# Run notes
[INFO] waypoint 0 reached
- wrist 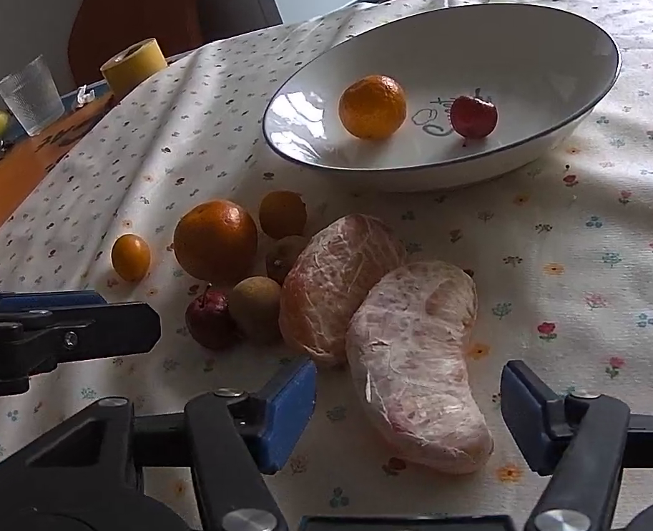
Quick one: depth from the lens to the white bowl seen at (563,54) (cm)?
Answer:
28.2 centimeters
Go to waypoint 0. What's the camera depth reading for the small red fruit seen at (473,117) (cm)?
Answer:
26.3 centimeters
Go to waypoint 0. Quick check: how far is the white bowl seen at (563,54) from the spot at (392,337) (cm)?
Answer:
21.7 centimeters
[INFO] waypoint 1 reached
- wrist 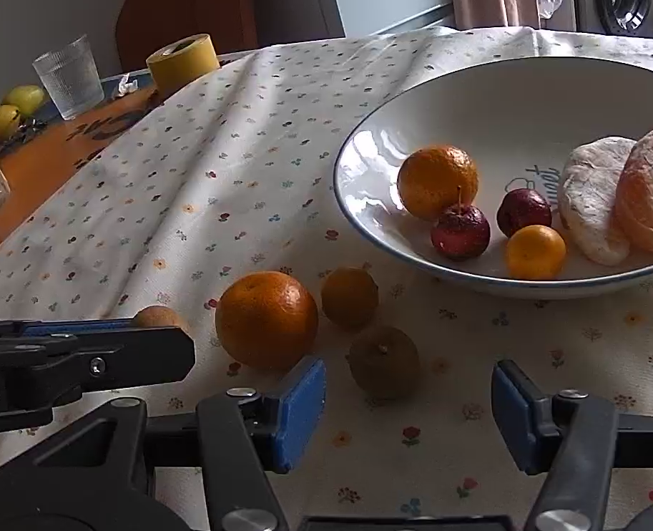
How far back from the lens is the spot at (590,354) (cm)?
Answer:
18.3 centimeters
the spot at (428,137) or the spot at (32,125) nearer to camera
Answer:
The spot at (428,137)
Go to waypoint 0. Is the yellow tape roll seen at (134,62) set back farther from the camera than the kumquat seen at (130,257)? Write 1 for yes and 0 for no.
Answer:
1
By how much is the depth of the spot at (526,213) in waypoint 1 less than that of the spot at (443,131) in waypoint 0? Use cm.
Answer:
7.4 centimeters
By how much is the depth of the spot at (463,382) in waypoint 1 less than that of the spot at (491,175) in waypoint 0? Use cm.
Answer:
3.5 centimeters
